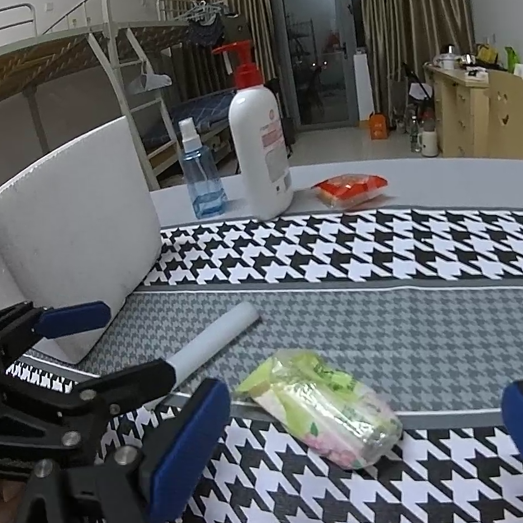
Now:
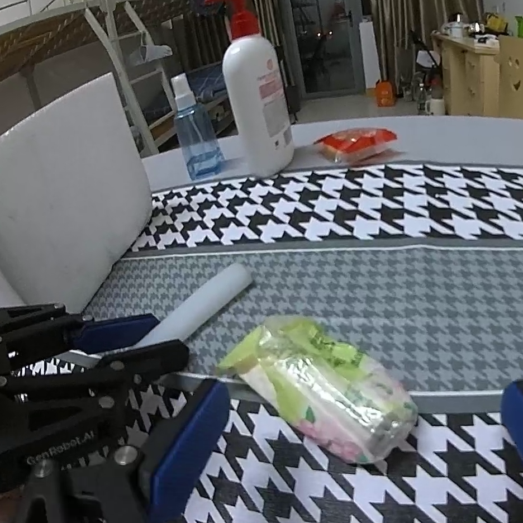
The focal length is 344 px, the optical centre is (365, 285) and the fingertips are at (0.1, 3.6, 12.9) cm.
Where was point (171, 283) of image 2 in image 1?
[184, 317]
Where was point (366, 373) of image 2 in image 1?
[359, 396]
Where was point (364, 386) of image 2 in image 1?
[358, 406]
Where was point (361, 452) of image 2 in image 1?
[355, 458]
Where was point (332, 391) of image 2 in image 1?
[332, 409]
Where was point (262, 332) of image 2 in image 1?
[273, 362]
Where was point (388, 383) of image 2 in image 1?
[377, 404]
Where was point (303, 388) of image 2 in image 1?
[308, 408]
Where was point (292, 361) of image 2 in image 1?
[299, 386]
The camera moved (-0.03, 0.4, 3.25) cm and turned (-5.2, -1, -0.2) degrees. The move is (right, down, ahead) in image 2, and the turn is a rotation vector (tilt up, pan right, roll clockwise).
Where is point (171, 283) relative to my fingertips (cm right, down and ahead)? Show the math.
In image 1: (184, 317)
Lens distortion: too large to triangulate
Estimated depth: about 22.6 cm
Right of the camera: about -14.4 cm
Down from the camera: about -0.2 cm
Offset = (right, down, depth) - fingertips = (-14.4, -0.2, 22.6) - (0.1, 3.6, 12.9) = (-14.5, -3.8, 9.7) cm
Would the fingertips close on that exact spot? no
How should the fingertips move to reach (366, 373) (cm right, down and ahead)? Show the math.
In image 1: (359, 396)
Lens distortion: too large to triangulate
Estimated depth: about 13.2 cm
Right of the camera = (x - centre x) * depth / focal length = (366 - 365) * 13.2 / 344 = 0.0 cm
Down from the camera = (y - centre y) * depth / focal length = (373 - 285) * 13.2 / 344 = 3.4 cm
Offset = (right, down, depth) - fingertips = (0.0, 3.4, 13.2) - (0.1, 3.6, 12.9) = (-0.1, -0.2, 0.3) cm
Would the fingertips close on that exact spot? yes
